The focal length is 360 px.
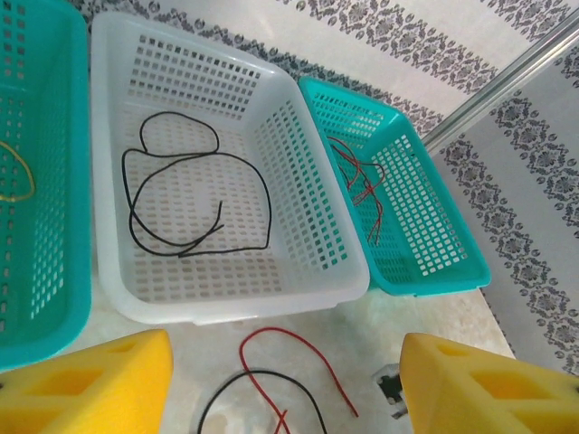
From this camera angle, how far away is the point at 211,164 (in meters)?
0.479

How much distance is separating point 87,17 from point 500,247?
81.3cm

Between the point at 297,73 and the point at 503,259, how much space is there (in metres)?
0.558

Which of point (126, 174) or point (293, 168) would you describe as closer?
point (126, 174)

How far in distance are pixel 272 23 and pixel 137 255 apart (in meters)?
0.370

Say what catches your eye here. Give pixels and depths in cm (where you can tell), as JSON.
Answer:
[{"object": "yellow wire", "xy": [30, 176]}, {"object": "black wire", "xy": [220, 212]}, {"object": "white basket", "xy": [226, 312], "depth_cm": 27.4}]

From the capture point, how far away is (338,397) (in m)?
0.409

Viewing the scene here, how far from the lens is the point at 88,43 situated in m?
0.346

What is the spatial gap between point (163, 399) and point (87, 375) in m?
0.025

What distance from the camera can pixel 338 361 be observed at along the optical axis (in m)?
0.435

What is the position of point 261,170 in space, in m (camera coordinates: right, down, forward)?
(-0.031, -0.071, 0.515)

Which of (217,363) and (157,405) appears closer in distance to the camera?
(157,405)

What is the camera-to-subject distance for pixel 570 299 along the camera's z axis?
2.082ft

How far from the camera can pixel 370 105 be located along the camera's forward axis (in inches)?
24.47

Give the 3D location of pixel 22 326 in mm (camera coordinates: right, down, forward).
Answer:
(-210, 86, 283)

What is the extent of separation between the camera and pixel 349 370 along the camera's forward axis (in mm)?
436

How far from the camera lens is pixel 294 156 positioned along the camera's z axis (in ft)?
1.570

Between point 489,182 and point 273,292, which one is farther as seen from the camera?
point 489,182
